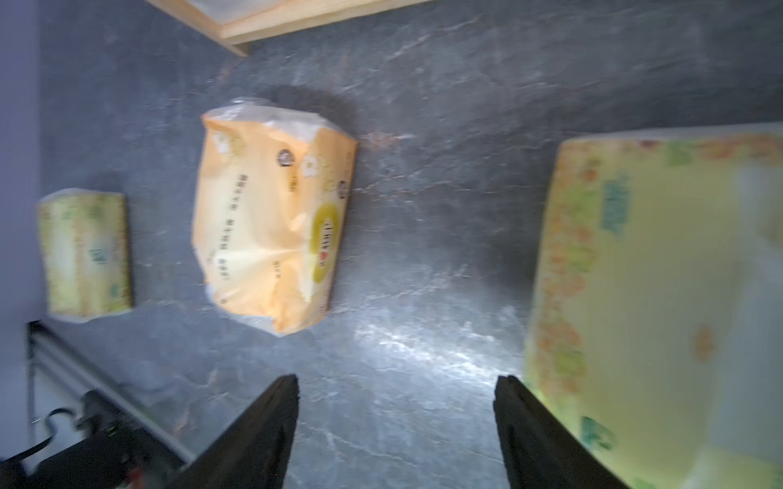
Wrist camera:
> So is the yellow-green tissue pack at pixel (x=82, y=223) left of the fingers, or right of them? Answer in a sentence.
Horizontally, the yellow-green tissue pack at pixel (x=82, y=223) is offset from the gripper to the left.
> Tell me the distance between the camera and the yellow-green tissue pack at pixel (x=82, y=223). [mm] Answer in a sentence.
The yellow-green tissue pack at pixel (x=82, y=223) has a depth from the camera of 275 millimetres.
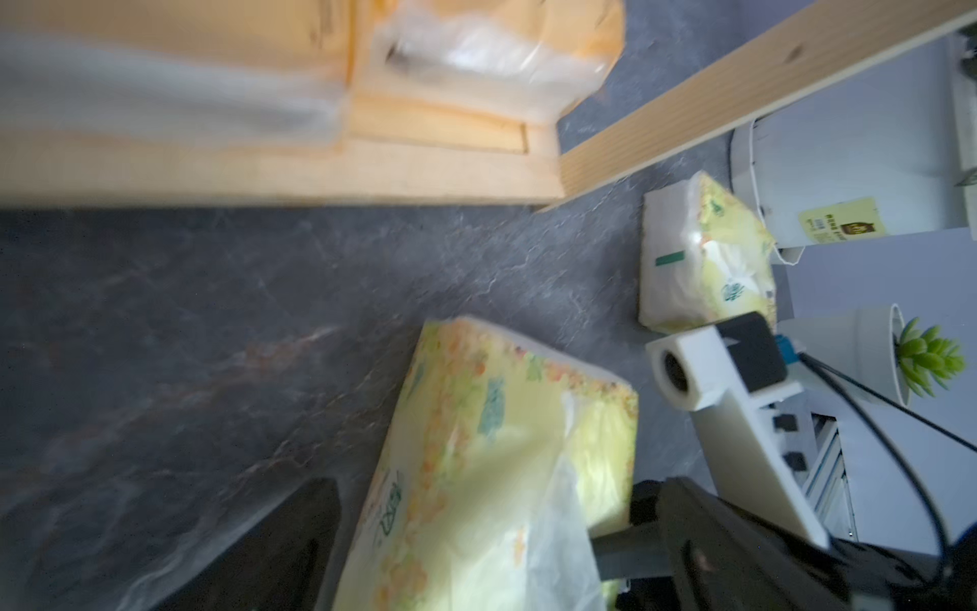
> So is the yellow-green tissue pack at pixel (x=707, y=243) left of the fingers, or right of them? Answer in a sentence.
Horizontally, the yellow-green tissue pack at pixel (x=707, y=243) is offset from the gripper to the right.
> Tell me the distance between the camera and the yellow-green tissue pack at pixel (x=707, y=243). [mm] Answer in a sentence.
The yellow-green tissue pack at pixel (x=707, y=243) has a depth from the camera of 213 millimetres.
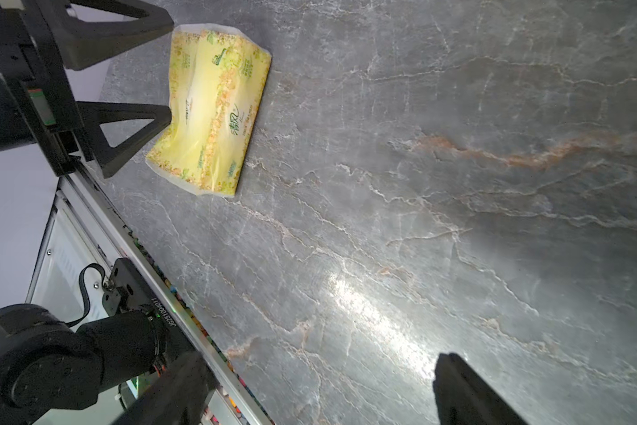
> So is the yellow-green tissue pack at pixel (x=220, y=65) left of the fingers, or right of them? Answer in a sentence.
Horizontally, the yellow-green tissue pack at pixel (x=220, y=65) is offset from the gripper to the left.
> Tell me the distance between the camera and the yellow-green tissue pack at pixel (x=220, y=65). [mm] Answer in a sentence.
The yellow-green tissue pack at pixel (x=220, y=65) has a depth from the camera of 244 millimetres.
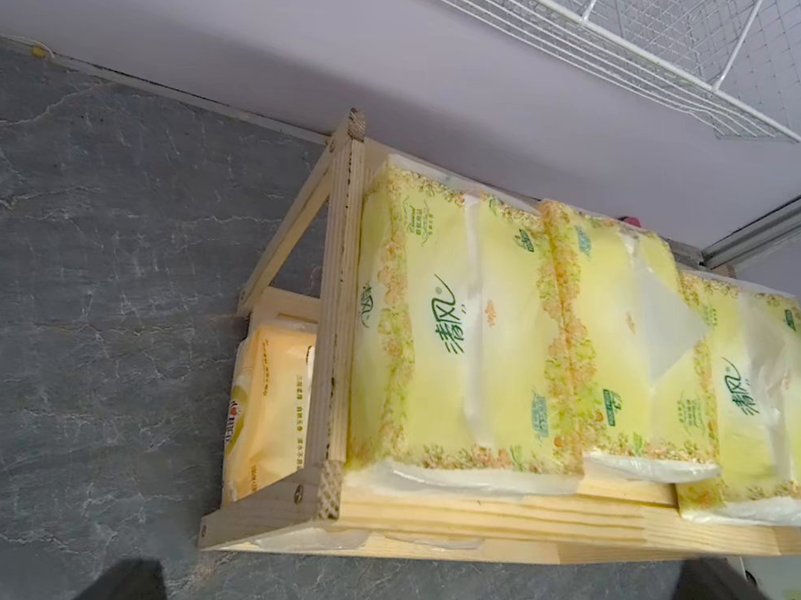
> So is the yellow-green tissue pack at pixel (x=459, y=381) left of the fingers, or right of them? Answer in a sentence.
Horizontally, the yellow-green tissue pack at pixel (x=459, y=381) is offset from the gripper to the right.
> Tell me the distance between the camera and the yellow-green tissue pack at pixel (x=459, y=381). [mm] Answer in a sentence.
The yellow-green tissue pack at pixel (x=459, y=381) has a depth from the camera of 218 millimetres.
